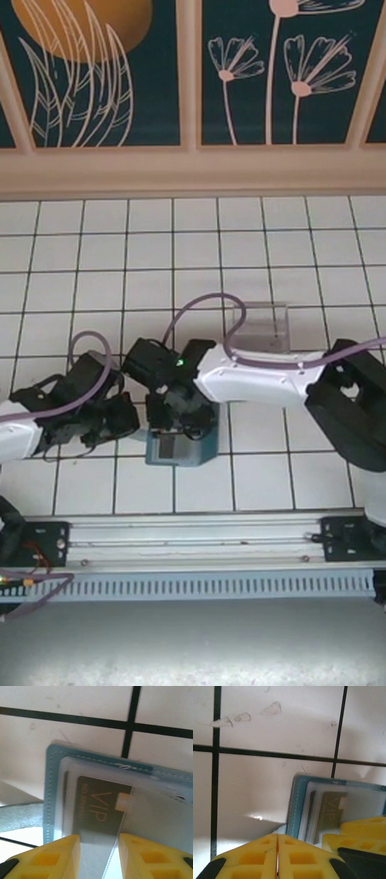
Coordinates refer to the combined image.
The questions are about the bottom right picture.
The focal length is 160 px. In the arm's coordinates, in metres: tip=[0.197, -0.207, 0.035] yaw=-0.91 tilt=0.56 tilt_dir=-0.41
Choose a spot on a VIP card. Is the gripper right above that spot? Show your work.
VIP card: pixel (330, 812)
Where the gripper would land: (259, 823)
Offset right in the image ≈ 0.060 m
Offset up in the image ≈ 0.001 m
Image right, in the arm's axes = (cos(yaw), sin(yaw)) = (cos(-0.91), sin(-0.91)) = (0.614, -0.790)
Image up, in the arm's axes = (-sin(yaw), cos(yaw)) = (0.790, 0.614)
Move = offset right × image right + offset up × image up = 0.060 × (0.614, -0.790) + 0.001 × (0.790, 0.614) = (0.038, -0.047) m
New position = tip + move = (0.197, -0.207) + (0.038, -0.047) = (0.235, -0.254) m
Length of the move = √(0.038² + (-0.047)²) = 0.060 m
Lined up (within 0.02 m)? 0.060 ≥ 0.02, so no
